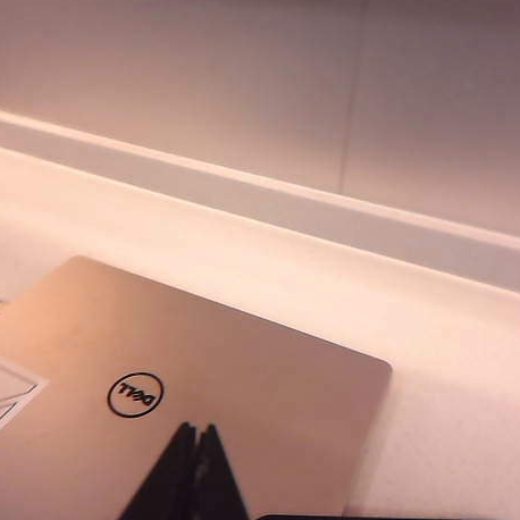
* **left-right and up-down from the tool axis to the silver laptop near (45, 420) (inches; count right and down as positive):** -5.3, 8.2
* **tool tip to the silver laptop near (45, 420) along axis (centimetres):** 17.8
